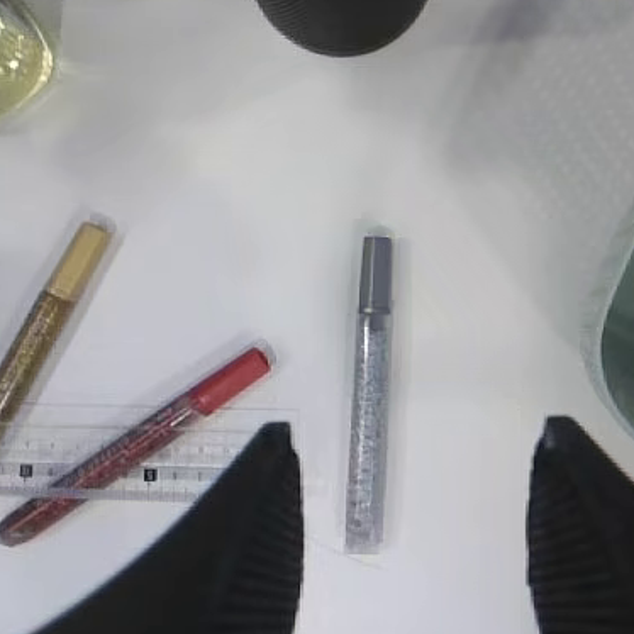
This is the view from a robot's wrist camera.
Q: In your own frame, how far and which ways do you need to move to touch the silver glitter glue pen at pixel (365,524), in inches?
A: 0.6 in to the left / 6.3 in down / 6.5 in forward.
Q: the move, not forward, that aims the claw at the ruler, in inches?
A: 6.0 in to the left / 5.5 in down.
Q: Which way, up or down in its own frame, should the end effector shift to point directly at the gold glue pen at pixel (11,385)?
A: Down.
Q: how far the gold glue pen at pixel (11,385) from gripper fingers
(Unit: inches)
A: 11.0 in.
